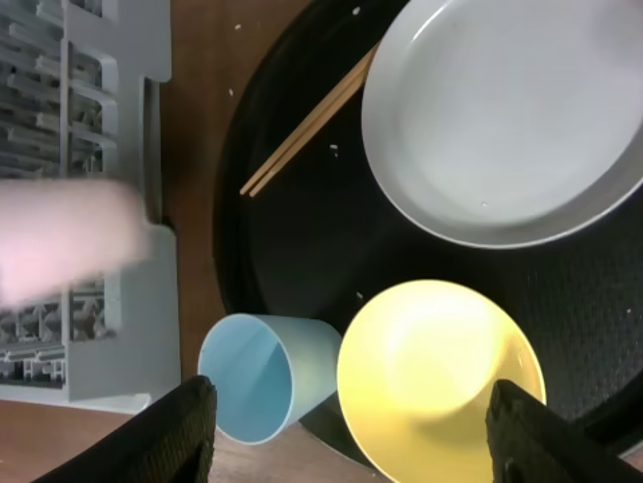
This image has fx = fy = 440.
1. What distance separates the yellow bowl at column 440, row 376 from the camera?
Close to 279 millimetres.
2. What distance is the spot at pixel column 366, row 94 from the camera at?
About 303 millimetres.
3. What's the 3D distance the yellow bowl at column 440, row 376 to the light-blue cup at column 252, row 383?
Around 126 millimetres, point to point.
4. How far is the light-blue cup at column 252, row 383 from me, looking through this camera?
About 300 millimetres.
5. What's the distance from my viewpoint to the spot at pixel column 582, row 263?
Looks like 242 millimetres.
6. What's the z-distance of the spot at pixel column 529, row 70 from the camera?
It's roughly 262 millimetres from the lens.
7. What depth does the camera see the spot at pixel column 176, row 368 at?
Estimated at 418 millimetres.
